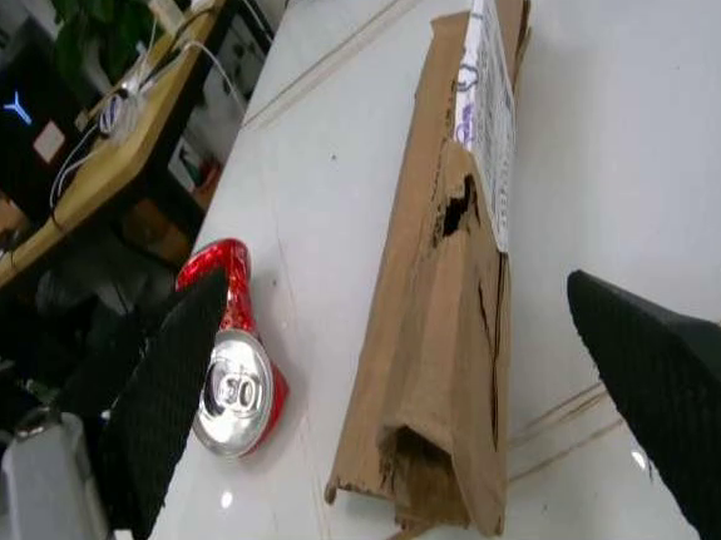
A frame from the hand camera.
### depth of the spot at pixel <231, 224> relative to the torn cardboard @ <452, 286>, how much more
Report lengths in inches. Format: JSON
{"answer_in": 10.6}

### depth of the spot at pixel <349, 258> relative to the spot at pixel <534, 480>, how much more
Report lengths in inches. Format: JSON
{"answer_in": 4.5}

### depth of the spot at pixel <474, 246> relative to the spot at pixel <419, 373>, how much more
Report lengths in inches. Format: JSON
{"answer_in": 0.9}

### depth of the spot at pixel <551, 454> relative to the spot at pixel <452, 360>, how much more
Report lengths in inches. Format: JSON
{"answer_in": 1.6}

